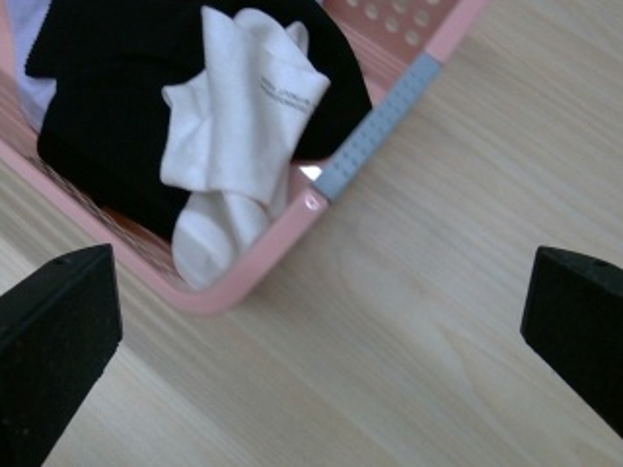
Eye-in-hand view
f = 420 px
For the black cloth located at (109,107) and the spot at (612,28), which is farther from the camera? spot at (612,28)
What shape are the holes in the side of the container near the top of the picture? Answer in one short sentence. The holes are round.
The spot at (80,448) — depth? Measure in cm. Digits only. 20
How far is the white sock located at (248,137) from where the picture was taken? Measure in cm. Digits only. 21
Depth reading at the spot at (283,331)? Measure in cm. Digits only. 23
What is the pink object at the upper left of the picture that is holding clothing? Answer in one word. Basket
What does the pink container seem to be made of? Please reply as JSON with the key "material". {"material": "plastic"}
